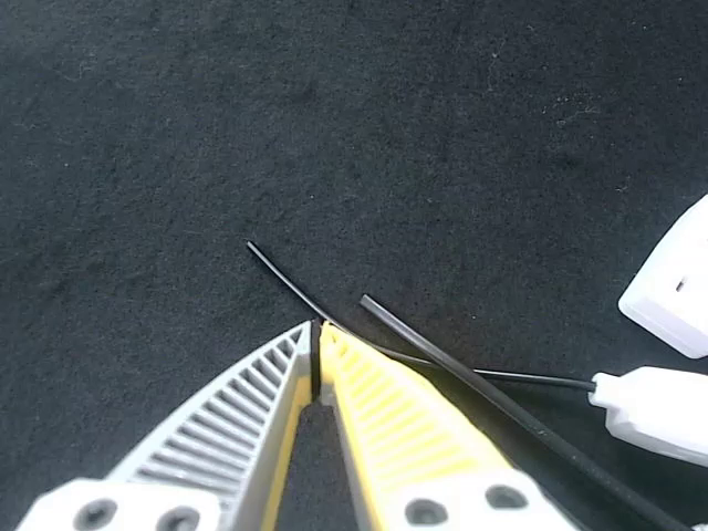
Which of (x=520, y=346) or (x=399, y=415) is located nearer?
(x=399, y=415)

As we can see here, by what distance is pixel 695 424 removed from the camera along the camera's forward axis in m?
0.14

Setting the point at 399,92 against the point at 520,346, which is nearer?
the point at 520,346

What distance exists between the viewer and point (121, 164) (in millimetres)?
213

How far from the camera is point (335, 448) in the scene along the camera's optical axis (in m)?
0.16

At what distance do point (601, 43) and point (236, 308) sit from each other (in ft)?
0.62

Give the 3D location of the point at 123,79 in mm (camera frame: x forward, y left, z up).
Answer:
(230, 100, 82)

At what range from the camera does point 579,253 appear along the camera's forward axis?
0.596 ft

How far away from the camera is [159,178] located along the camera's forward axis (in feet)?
0.69

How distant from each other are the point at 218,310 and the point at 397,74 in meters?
0.12

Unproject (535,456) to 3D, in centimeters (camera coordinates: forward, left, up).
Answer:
(15.8, -6.1, -6.2)

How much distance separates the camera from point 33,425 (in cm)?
17.7

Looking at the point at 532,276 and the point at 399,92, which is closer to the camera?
the point at 532,276

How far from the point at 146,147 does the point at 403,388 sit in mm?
165

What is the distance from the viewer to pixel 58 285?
0.20m

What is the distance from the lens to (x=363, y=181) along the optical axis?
200mm

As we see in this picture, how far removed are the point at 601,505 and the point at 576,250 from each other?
0.08 meters

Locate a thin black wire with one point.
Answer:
(284, 280)
